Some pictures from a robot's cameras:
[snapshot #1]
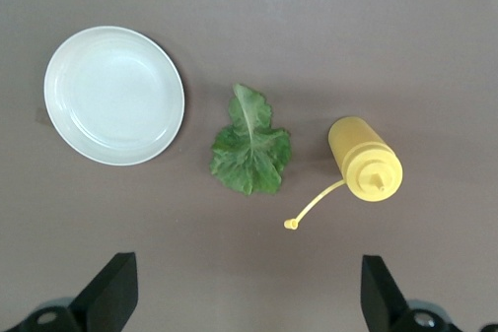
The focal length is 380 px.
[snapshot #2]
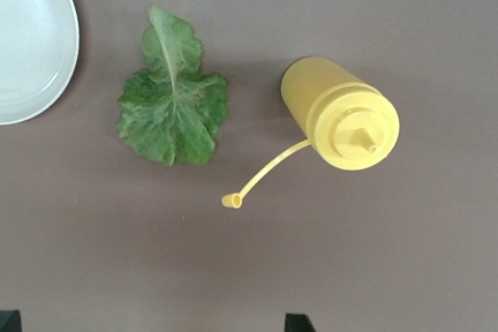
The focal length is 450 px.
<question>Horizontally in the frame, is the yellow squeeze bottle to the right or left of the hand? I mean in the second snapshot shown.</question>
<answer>right</answer>
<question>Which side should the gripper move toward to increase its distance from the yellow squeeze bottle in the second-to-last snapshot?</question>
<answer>left</answer>
